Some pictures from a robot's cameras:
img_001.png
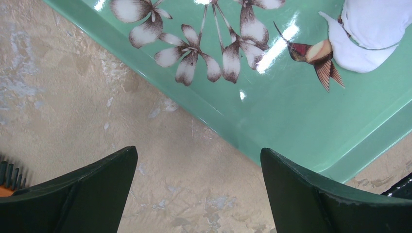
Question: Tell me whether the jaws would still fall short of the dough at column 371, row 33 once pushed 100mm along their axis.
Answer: no

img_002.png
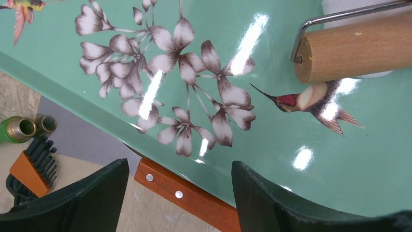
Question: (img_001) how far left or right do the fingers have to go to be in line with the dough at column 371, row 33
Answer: Maybe 136mm right.

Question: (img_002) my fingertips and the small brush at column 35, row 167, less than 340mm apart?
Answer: yes

